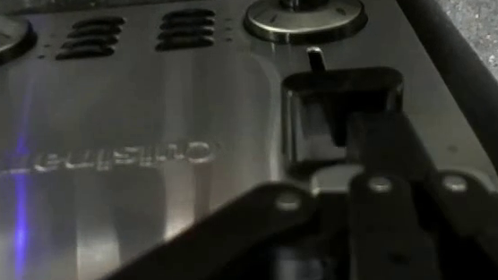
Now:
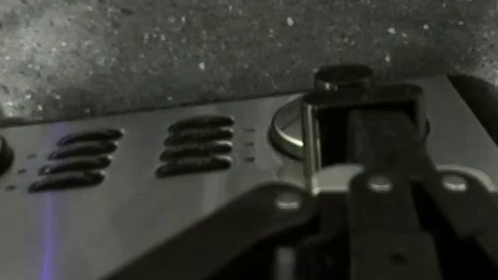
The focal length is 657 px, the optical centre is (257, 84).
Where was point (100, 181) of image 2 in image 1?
[111, 53]
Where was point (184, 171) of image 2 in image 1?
[177, 47]
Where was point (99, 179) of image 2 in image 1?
[111, 51]
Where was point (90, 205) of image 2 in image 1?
[104, 70]
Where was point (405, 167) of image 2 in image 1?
on the gripper
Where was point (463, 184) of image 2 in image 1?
on the gripper
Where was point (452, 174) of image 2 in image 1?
on the gripper
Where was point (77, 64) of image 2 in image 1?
out of view
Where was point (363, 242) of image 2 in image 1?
on the gripper
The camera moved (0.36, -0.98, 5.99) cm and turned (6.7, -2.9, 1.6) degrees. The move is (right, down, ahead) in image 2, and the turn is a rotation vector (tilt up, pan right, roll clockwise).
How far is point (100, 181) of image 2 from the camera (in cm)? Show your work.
Match in image 1: (111, 53)
Lens distortion: small
Corrected for the turn = (111, 53) rotated by (-6.7, 2.9, -1.6) degrees = (146, 133)
Parallax in y = 133 − 181 = -48 px
Pixels from centre = 133 − 84 = 49 px
Depth = (focal length × move down − pixels from centre × move ahead) ÷ parallax = (657 × (-0.98) − 49 × 5.99) ÷ (-48) = (-643.86 − 293.51) ÷ (-48) = -937.37 ÷ (-48) = 19.5 cm
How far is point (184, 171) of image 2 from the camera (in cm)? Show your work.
Match in image 1: (177, 47)
Lens distortion: small
Corrected for the turn = (177, 47) rotated by (-6.7, 2.9, -1.6) degrees = (211, 126)
Parallax in y = 126 − 171 = -45 px
Pixels from centre = 126 − 84 = 42 px
Depth = (focal length × move down − pixels from centre × move ahead) ÷ parallax = (657 × (-0.98) − 42 × 5.99) ÷ (-45) = (-643.86 − 251.58) ÷ (-45) = -895.44 ÷ (-45) = 19.9 cm
